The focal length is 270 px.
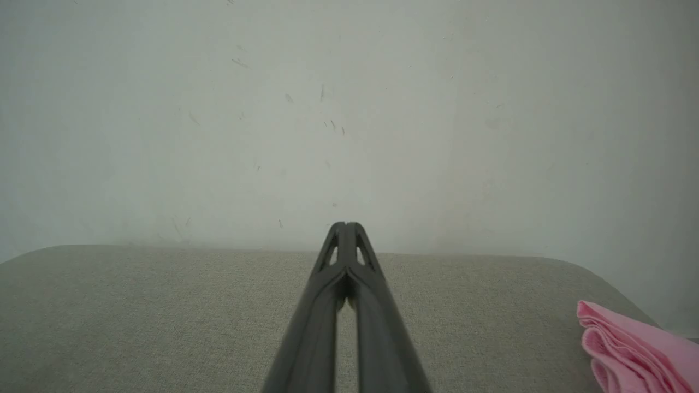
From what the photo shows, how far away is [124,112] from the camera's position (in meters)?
0.524

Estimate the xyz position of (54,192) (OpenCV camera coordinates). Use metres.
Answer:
(-0.734, -0.005, 0.636)

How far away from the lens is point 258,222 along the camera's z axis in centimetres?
60.6

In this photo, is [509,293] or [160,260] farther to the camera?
[160,260]

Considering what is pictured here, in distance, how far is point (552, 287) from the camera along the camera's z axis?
14.39 inches

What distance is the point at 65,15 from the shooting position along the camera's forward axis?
46.3cm

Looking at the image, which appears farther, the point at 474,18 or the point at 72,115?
the point at 72,115

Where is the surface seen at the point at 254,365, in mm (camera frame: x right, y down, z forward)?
(-90, 165, 255)

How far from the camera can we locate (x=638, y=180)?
18.28 inches

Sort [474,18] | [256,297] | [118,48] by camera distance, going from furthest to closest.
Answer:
[118,48] → [474,18] → [256,297]

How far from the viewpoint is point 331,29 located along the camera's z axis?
1.414ft

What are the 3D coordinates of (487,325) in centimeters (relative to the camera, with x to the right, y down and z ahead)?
(15.6, 14.6, 29.6)

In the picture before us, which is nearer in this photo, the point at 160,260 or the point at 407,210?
the point at 160,260

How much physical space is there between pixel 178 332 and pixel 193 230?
0.400 meters

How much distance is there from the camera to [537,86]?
0.431m

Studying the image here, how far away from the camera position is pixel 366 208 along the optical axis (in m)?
0.561

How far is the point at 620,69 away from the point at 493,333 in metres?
0.464

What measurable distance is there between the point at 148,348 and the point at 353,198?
38.9 centimetres

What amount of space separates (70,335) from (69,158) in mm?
502

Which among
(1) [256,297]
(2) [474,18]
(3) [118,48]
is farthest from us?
(3) [118,48]

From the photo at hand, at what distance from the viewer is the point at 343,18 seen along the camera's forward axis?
423 millimetres

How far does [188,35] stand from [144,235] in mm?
495

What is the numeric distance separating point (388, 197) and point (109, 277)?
483 mm
